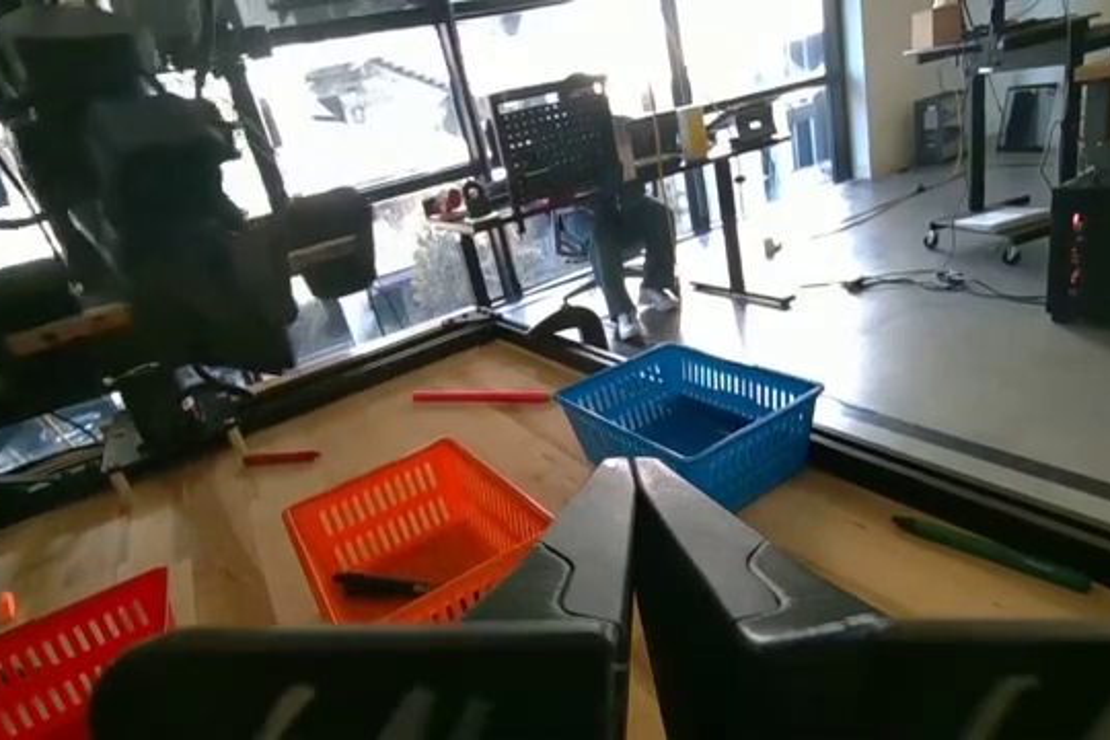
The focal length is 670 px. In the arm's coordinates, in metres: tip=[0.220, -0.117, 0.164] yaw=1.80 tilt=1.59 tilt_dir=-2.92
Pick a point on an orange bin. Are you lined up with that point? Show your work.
Orange bin: at (430, 523)
Spot straight below the gripper: below the picture
Offset right in the picture ≈ -0.143 m
Offset up in the picture ≈ 0.285 m
Picture right, in the arm's axes = (cos(yaw), sin(yaw)) = (cos(1.80), sin(1.80)) = (-0.227, 0.974)
Picture up, in the arm's axes = (-sin(yaw), cos(yaw)) = (-0.974, -0.227)
Move = offset right × picture right + offset up × picture up = -0.143 × (-0.227, 0.974) + 0.285 × (-0.974, -0.227) = (-0.245, -0.204) m
Goal = tip + move = (0.220, -0.117) + (-0.245, -0.204) = (-0.025, -0.321) m
Length of the move = √((-0.245)² + (-0.204)²) = 0.319 m
Lined up (within 0.02 m)? 0.319 ≥ 0.02, so no
